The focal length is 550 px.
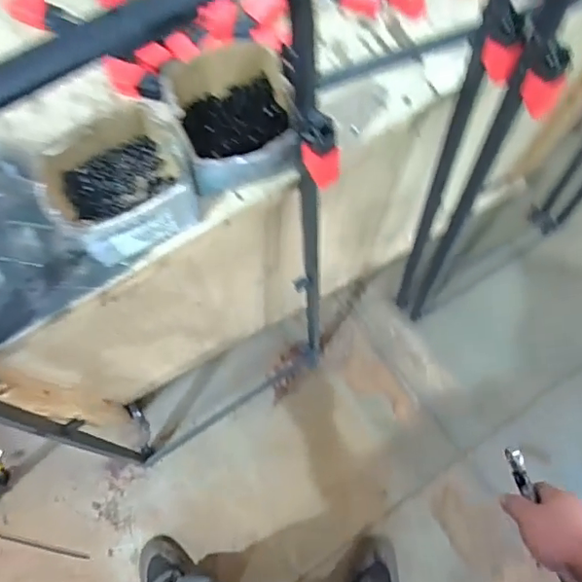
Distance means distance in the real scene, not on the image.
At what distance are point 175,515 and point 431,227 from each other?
887mm

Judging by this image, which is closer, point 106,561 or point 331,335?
point 106,561

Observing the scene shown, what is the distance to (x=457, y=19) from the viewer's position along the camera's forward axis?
32.89 inches

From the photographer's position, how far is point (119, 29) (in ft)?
1.25

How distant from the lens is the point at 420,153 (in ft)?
3.29

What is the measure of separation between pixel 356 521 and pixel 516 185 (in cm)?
101.3

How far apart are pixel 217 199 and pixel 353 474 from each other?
0.91 m

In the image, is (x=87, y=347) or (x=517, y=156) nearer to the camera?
(x=87, y=347)

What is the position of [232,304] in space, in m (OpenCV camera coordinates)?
(-0.116, 0.026, 1.090)

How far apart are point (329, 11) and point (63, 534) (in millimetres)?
1242

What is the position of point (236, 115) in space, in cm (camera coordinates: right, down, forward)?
(-7.2, -23.4, 73.8)

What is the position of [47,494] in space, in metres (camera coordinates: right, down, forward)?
(-0.580, 0.485, 1.316)

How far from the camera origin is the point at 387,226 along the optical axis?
129.2 centimetres

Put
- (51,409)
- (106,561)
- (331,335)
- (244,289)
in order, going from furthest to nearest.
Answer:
1. (331,335)
2. (106,561)
3. (244,289)
4. (51,409)

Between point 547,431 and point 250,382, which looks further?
point 547,431

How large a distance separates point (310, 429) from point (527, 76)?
99.1 cm

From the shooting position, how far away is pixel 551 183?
1.57m

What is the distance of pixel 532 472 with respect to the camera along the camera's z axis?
52.38 inches

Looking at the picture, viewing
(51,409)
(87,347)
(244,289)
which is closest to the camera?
(87,347)

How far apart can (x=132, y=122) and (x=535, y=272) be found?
1.52 metres

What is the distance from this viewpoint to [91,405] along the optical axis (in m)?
1.12

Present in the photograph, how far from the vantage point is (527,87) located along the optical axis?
0.68 metres

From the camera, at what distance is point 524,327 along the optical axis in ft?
5.85
